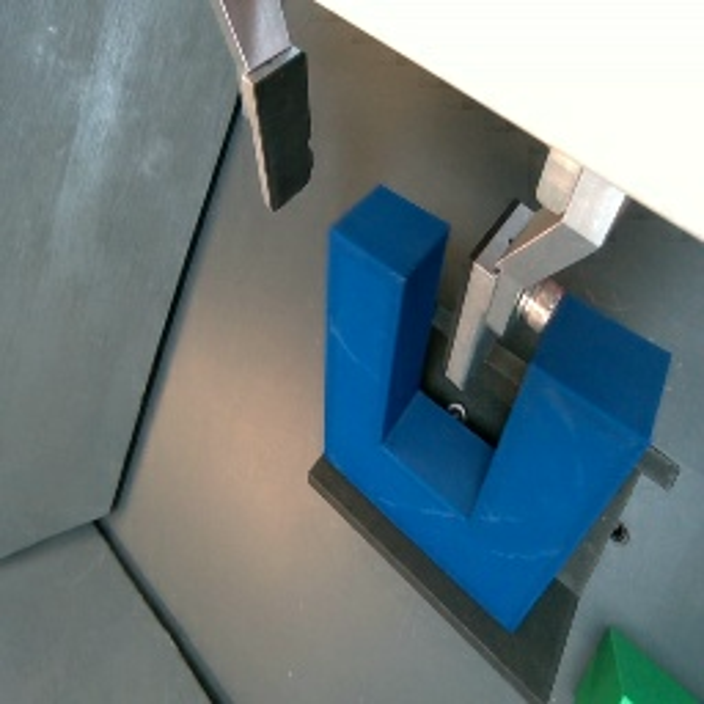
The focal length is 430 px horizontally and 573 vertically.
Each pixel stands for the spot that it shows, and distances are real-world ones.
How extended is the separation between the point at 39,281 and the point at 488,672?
312 millimetres

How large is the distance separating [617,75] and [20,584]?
0.400m

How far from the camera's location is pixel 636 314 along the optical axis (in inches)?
7.11

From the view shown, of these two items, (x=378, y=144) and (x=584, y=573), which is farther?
(x=378, y=144)

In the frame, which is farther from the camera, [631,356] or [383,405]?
[383,405]

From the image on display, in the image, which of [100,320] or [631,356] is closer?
[631,356]

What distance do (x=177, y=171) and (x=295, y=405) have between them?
0.452 ft

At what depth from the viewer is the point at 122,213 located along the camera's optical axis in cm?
27.4

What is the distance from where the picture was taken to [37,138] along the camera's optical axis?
0.255 meters

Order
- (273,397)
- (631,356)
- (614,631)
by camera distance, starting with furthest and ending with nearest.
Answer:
(273,397) > (614,631) > (631,356)

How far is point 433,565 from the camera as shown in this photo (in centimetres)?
18.6

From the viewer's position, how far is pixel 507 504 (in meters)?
0.144

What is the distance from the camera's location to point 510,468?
0.141m

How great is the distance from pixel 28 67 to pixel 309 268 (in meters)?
0.184

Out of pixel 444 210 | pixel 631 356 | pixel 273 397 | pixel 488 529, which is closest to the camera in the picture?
pixel 631 356

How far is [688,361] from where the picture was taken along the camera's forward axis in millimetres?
172

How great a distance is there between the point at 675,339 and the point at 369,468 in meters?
0.132

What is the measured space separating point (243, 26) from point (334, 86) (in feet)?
0.446

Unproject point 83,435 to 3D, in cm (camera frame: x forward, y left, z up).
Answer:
(30.1, 18.4, -4.5)

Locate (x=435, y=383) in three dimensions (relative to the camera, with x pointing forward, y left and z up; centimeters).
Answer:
(21.2, -4.5, -1.2)

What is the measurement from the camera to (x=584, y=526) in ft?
0.409

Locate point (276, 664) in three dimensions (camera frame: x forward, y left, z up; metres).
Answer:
(0.257, 0.041, -0.142)

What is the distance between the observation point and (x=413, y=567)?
185 millimetres
